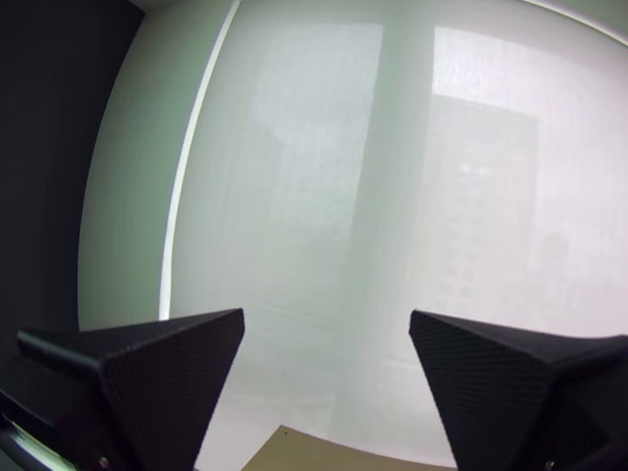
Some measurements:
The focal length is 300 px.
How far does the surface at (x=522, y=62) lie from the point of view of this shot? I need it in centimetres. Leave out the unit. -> 49
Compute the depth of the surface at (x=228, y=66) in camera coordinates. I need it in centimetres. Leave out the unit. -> 74
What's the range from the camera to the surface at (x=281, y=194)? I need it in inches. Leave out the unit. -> 26
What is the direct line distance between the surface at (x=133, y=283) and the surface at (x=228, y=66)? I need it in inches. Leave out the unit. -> 28
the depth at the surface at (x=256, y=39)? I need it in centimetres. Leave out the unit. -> 71
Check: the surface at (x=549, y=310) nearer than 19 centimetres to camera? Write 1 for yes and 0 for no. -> 0
